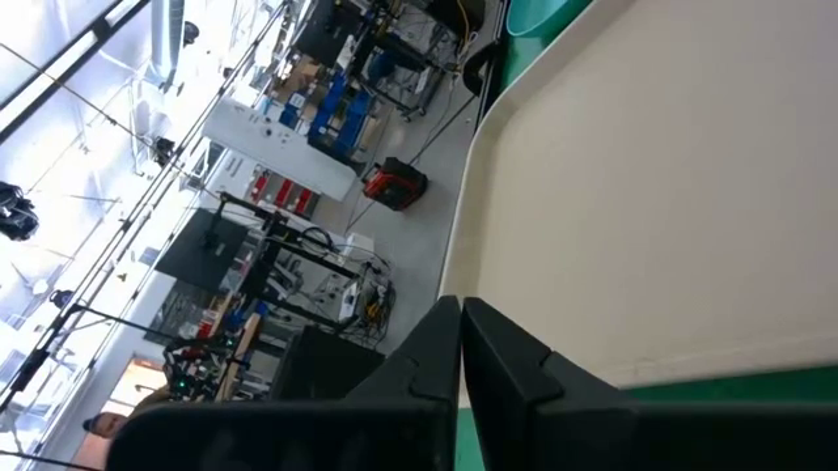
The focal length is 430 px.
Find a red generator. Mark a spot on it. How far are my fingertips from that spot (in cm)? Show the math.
Where the fingertips would meet: at (462, 313), depth ≈ 11.0 cm
Red generator: at (397, 183), depth ≈ 333.8 cm
Ahead = object depth - fingertip depth = 333.8 - 11.0 = 322.8 cm
Right of the fingertips ≈ -21.0 cm
Down from the fingertips ≈ -45.9 cm
Distance = √(ahead² + right² + down²) = √(322.8² + (-21.0)² + (-45.9)²) = 326.7 cm
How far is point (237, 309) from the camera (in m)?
2.583
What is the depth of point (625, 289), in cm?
22.6
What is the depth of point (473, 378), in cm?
8.8
